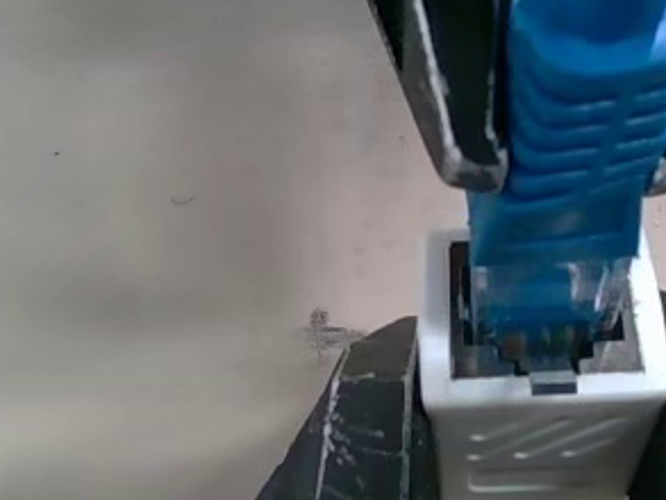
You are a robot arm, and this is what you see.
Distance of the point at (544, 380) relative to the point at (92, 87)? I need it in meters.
Somewhere around 0.088 metres.

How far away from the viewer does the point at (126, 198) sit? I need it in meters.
Approximately 0.124 metres.

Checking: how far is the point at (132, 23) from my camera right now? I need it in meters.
0.144 metres or so.

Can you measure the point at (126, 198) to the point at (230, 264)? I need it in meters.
I'd say 0.019 metres.

